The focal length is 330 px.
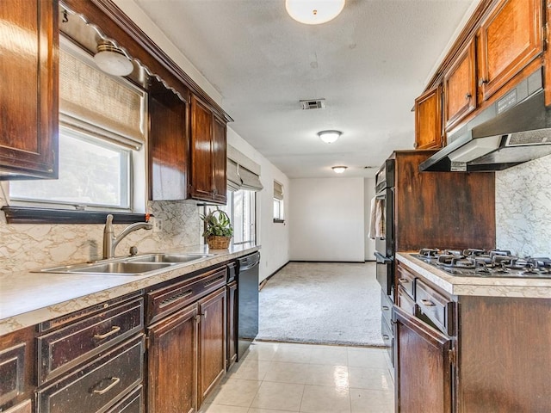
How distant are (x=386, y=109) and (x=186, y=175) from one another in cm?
236

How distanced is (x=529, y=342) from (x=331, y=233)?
25.6ft

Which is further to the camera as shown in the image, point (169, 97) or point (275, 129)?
point (275, 129)

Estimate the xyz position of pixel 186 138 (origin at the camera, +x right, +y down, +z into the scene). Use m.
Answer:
(-0.65, -0.50, 2.38)

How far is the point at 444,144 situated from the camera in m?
2.33

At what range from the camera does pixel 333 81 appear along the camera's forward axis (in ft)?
9.27

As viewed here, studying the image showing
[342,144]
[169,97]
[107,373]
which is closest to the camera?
[107,373]

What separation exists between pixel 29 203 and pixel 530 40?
2275 mm

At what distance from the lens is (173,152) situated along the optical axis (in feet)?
7.86

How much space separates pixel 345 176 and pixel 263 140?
4478 mm

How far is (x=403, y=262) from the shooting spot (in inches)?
85.2

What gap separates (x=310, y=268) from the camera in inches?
314

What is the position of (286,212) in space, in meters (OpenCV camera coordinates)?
(0.29, 0.15, 8.77)

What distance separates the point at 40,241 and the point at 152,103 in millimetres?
1319

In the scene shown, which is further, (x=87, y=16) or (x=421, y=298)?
(x=421, y=298)

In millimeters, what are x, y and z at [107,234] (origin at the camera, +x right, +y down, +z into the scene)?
(-963, 160, 1861)

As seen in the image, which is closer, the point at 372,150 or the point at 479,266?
the point at 479,266

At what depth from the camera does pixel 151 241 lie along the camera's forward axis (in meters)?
2.43

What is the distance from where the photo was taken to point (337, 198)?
29.5 feet

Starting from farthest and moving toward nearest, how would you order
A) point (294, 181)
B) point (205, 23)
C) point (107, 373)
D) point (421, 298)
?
1. point (294, 181)
2. point (205, 23)
3. point (421, 298)
4. point (107, 373)

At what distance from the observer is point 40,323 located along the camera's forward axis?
89cm

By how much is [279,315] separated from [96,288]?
3.07 m

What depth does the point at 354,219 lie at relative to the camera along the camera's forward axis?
29.1ft
